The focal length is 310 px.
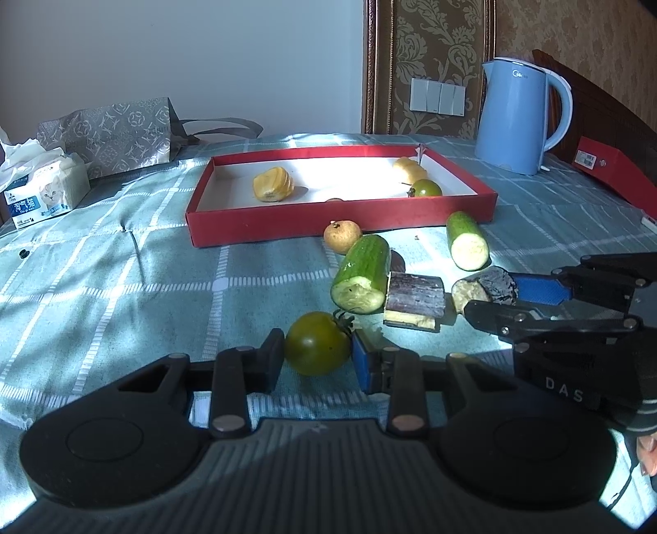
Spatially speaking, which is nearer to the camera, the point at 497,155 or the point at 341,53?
the point at 497,155

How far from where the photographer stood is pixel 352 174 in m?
0.394

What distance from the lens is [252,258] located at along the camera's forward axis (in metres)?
0.245

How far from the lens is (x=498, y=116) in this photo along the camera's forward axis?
1.553 ft

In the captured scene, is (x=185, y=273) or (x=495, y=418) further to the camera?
(x=185, y=273)

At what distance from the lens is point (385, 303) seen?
6.83 inches

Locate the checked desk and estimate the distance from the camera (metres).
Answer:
(122, 263), 0.235 metres

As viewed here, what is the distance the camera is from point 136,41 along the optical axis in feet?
1.723

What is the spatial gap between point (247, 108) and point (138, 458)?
0.795 metres

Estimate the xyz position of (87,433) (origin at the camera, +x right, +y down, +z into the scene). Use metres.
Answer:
(-0.052, 0.038, 0.045)

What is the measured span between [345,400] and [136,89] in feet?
2.763

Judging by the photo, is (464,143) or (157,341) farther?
(464,143)

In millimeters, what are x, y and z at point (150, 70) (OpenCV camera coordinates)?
(-430, -485, 582)

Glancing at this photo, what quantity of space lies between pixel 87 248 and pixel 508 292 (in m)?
0.376

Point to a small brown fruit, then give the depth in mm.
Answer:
(342, 235), 239 mm

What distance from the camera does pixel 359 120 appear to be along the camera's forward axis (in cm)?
70.6

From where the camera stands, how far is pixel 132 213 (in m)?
0.319

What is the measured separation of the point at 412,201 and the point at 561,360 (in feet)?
0.641

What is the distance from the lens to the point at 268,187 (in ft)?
1.030
